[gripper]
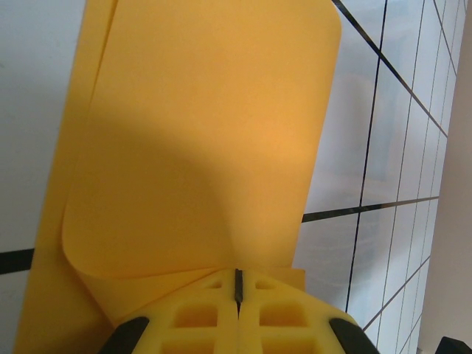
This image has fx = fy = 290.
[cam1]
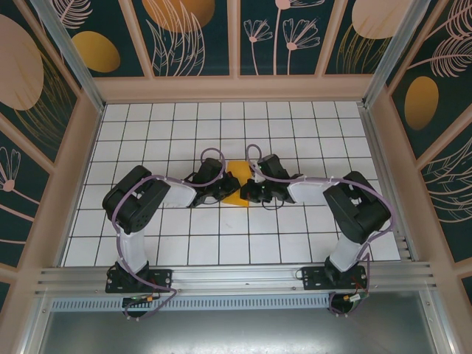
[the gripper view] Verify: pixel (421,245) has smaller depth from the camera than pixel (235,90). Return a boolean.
False
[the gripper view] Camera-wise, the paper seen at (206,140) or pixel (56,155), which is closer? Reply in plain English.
Of the paper seen at (206,140) and pixel (56,155), the camera is closer to pixel (56,155).
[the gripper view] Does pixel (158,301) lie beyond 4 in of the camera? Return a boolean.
False
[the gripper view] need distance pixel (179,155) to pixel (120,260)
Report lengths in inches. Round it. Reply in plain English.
A string stretched from pixel (179,155) to pixel (120,260) would measure 1 in.
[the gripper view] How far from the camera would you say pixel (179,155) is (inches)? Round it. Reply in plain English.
Judging by eye, pixel (179,155) is 3 in from the camera.
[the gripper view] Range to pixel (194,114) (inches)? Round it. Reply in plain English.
The depth at pixel (194,114) is 3 in.
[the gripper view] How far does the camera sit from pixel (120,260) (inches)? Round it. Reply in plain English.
Pixel (120,260) sits 3 in from the camera.
